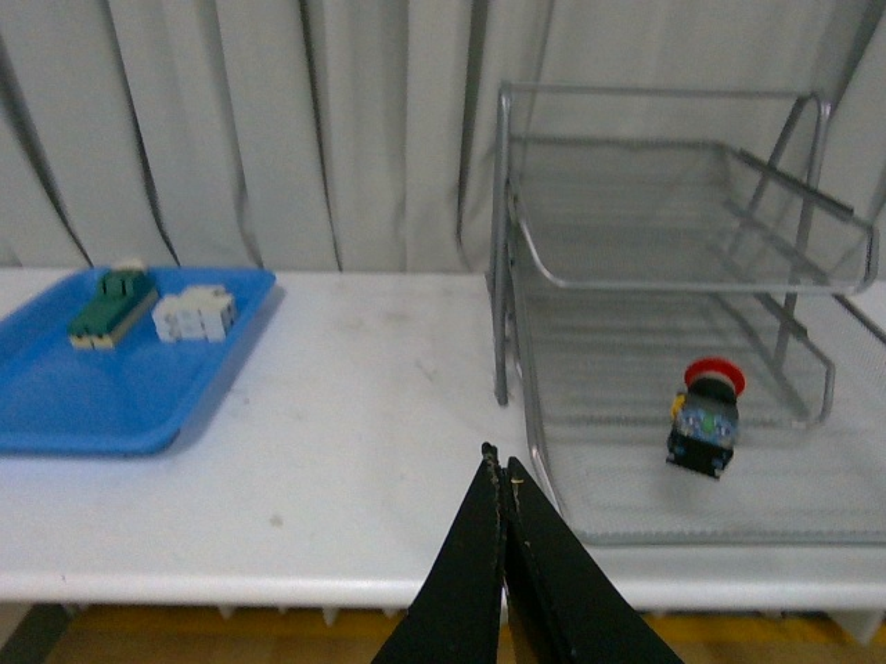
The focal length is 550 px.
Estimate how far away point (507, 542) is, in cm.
7.9
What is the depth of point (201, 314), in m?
0.583
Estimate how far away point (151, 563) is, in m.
0.370
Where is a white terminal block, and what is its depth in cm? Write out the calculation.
Pixel: (201, 311)
Edges: (152, 315), (235, 312)
Apparent span = √((235 − 152)² + (315 − 312)²) = 83 px
True span ≈ 8.5 cm
Depth = focal length × true span ÷ apparent span = 550 × 8.5 ÷ 83 = 56.3 cm
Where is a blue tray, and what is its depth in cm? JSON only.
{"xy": [53, 383], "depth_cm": 53.7}
